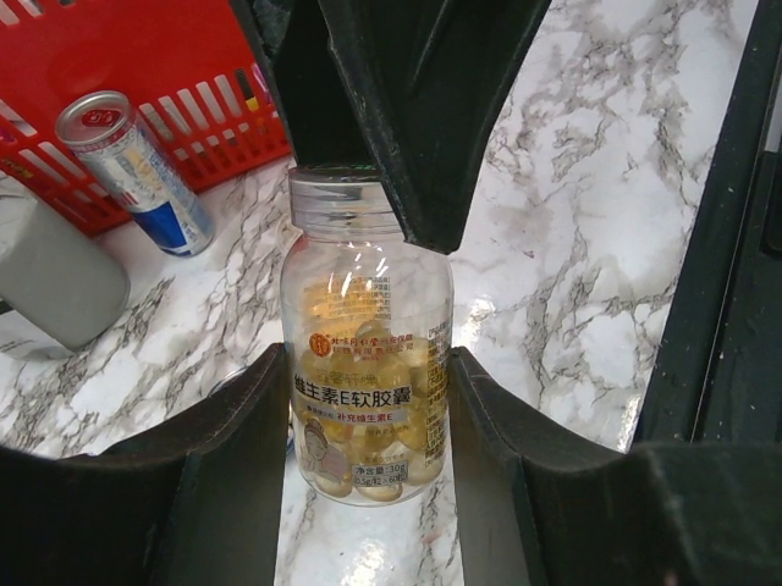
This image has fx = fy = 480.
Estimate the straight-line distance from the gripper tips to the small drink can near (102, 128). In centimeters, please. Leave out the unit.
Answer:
28.2
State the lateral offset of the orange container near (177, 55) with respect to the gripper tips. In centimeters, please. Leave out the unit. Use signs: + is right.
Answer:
-14.8
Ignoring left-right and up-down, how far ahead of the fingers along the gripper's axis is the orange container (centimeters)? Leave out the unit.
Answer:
26.8
